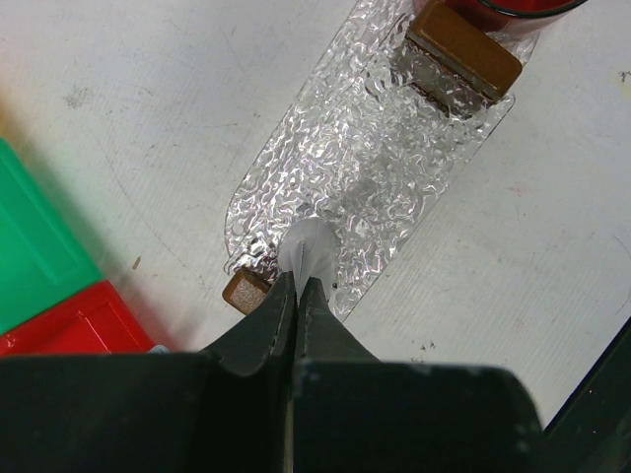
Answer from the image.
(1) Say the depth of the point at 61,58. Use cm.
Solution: 28.0 centimetres
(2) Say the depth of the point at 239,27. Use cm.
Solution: 27.0 centimetres
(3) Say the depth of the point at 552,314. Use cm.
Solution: 29.0 centimetres
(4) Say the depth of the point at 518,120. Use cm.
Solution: 26.9 centimetres
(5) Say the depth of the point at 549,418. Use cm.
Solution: 30.3 centimetres
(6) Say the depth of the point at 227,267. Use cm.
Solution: 29.8 centimetres
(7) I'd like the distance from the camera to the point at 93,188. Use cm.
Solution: 29.3 centimetres
